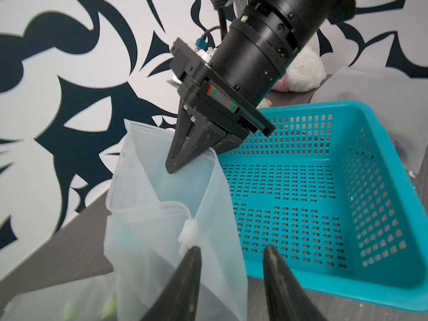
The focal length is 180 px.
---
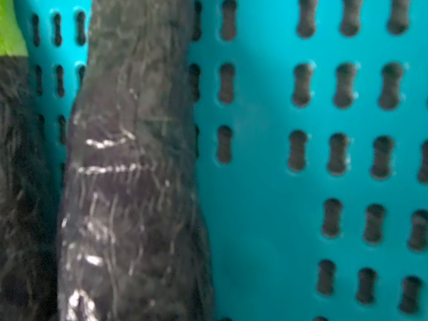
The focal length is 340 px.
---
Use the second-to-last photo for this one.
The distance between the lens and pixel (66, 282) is 14.2 in.
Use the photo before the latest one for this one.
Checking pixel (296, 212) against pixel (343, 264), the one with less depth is pixel (343, 264).
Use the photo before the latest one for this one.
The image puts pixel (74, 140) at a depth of 18.1 in.
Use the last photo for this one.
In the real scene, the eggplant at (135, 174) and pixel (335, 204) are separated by 2.0 in, point to point.
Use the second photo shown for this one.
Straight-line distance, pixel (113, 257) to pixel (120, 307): 0.3 in.
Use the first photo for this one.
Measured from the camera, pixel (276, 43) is 5.2 in away.
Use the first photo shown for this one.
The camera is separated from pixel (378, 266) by 7.4 in.
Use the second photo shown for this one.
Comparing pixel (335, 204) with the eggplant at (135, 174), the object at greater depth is pixel (335, 204).
